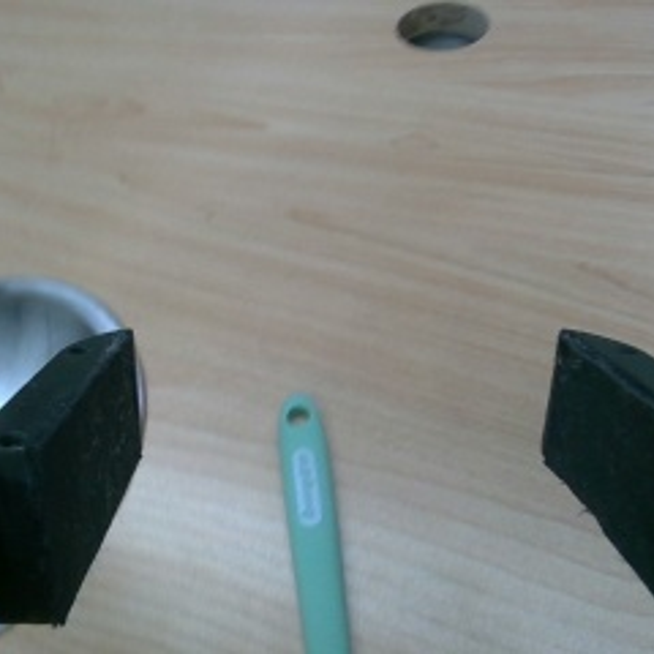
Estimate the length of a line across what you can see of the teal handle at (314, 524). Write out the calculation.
Actual size ≈ 1.4 cm
Edges: (290, 527), (336, 522)
Apparent size = sqrt((336 - 290)^2 + (527 - 522)^2) = 46 px
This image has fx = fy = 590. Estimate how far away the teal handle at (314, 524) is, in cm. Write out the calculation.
Distance = focal length * actual size / apparent size = 590 * 1.4 / 46 = 18.0 cm
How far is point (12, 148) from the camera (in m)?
0.314
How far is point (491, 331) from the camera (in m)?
0.210
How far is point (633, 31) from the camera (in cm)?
29.9
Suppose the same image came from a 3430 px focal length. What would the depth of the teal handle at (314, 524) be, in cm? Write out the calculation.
Distance = focal length * actual size / apparent size = 3430 * 1.4 / 46 = 104.4 cm
